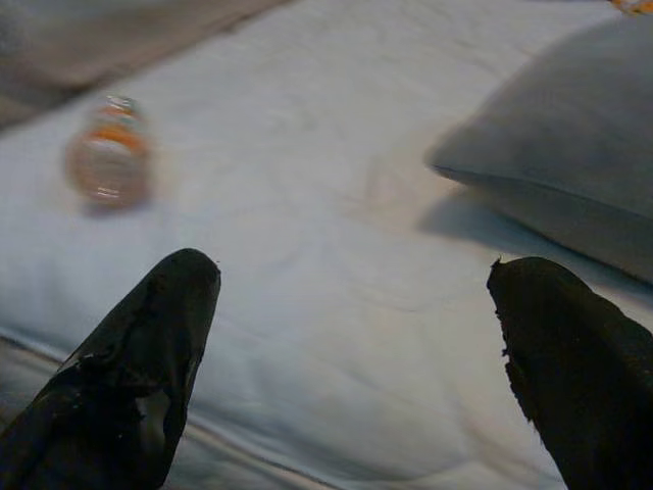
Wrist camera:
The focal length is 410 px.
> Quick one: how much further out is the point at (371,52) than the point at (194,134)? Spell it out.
Twenty-five centimetres
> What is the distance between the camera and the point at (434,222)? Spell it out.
Thirty-six centimetres
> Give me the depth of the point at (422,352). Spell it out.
Twenty-seven centimetres
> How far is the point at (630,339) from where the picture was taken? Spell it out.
Seven centimetres
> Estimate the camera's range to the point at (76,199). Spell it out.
Thirty-six centimetres
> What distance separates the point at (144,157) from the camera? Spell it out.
Thirty-three centimetres
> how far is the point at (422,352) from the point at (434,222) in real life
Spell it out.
Thirteen centimetres
